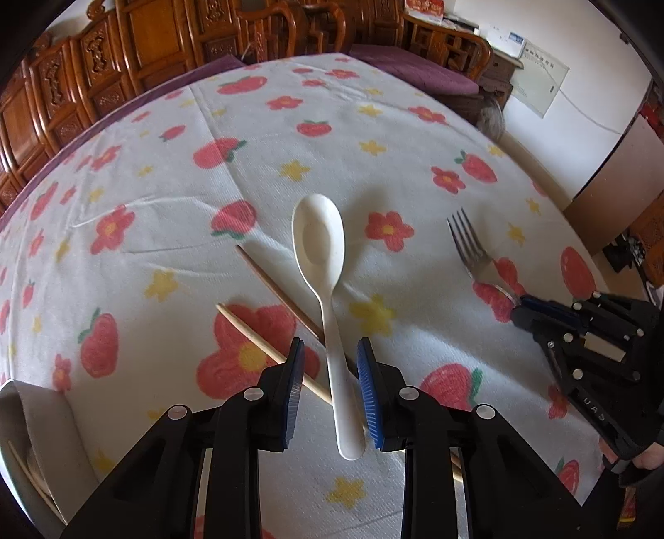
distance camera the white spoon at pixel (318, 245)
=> Around 6.2 inches.
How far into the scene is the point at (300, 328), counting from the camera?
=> Around 5.6 inches.
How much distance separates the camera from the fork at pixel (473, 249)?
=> Around 7.0 inches.
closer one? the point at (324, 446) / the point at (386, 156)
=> The point at (324, 446).
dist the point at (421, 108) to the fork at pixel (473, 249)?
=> Around 9.4 inches.
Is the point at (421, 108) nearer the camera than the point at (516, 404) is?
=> No.
